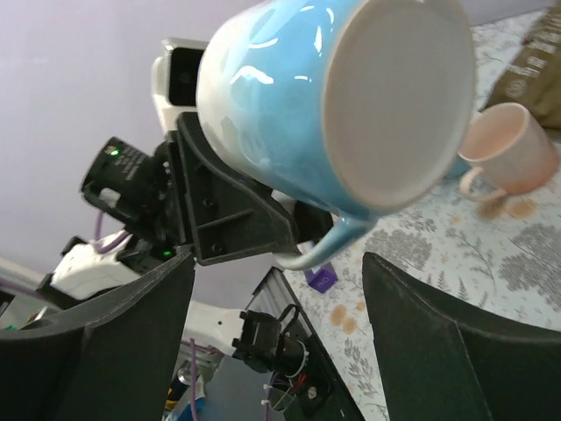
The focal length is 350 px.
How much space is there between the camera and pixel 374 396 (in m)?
0.471

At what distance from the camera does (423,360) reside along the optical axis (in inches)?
3.32

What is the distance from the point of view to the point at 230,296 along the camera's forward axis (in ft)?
2.959

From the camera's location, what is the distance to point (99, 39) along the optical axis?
661 millimetres

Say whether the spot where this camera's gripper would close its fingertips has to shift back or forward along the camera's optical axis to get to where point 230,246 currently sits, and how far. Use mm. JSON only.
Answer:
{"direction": "forward", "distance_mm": 64}

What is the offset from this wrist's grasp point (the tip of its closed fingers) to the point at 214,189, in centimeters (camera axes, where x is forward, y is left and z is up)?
(6.8, 4.1, 3.5)

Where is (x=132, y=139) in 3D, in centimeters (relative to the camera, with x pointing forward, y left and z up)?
(72.7, 31.4, 16.0)

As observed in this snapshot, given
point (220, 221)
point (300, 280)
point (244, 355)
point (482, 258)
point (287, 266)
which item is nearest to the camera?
point (287, 266)

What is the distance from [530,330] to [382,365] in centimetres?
6.1

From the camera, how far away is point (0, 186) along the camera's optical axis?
2.268 feet

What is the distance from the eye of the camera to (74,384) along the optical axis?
6.4 centimetres

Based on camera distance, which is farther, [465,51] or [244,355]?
[244,355]

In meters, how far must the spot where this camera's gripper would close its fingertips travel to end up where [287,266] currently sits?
0.022

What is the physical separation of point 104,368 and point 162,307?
0.035 m

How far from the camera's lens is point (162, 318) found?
11.0cm

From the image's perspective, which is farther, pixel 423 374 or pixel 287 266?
pixel 287 266

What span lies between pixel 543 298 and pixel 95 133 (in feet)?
2.591

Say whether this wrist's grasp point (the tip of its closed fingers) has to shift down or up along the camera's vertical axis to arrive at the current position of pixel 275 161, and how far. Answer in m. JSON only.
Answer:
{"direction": "up", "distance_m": 0.037}

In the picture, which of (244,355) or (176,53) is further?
(244,355)

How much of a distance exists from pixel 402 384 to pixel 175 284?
0.265ft

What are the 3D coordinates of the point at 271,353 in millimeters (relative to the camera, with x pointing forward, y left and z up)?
(560, 16, -226)

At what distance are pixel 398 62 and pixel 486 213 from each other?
18.05 inches

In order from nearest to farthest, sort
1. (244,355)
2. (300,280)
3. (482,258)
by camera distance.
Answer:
(482,258) → (244,355) → (300,280)

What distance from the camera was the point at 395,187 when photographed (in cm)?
11.4

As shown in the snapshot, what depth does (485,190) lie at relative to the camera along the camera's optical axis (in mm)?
501

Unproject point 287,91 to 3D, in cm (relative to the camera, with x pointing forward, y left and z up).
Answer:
(10.1, -0.2, 3.6)

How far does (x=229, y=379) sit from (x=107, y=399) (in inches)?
31.78
